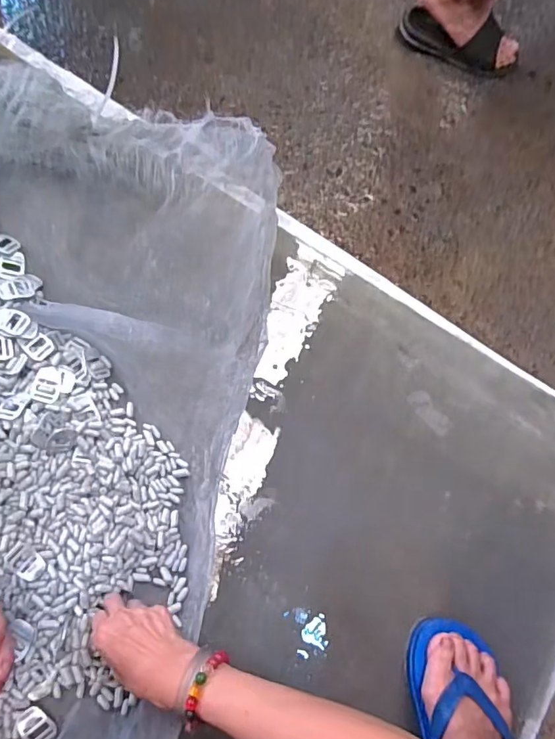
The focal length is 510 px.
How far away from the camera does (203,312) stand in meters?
0.654

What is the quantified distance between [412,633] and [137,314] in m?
0.498

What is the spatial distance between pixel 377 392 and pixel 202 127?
0.402m

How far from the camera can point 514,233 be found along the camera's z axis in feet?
3.286

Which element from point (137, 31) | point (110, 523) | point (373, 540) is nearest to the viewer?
point (110, 523)

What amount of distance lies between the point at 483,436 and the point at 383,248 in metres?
0.391

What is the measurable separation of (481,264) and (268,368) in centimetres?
51.1

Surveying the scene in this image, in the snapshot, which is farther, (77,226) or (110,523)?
(77,226)

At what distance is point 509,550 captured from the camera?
24.90 inches

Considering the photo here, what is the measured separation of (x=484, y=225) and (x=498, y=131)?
0.207m

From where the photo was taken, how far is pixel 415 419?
670mm

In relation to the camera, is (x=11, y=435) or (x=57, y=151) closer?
(x=11, y=435)

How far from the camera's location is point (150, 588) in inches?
20.08

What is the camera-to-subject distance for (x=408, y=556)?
1.975ft

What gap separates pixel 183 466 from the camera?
0.572m

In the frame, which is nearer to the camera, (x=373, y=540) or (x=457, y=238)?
(x=373, y=540)

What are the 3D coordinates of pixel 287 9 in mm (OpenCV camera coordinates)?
(6, -639, 1062)

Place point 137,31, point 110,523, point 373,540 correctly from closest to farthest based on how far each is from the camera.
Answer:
point 110,523 < point 373,540 < point 137,31

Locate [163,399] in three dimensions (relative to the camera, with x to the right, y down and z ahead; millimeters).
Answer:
(-133, 38, 576)

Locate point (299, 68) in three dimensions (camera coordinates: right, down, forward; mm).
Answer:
(30, -525, 1031)

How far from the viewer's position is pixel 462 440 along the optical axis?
26.39 inches

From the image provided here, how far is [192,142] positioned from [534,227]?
25.66 inches

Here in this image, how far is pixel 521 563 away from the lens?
0.629 meters
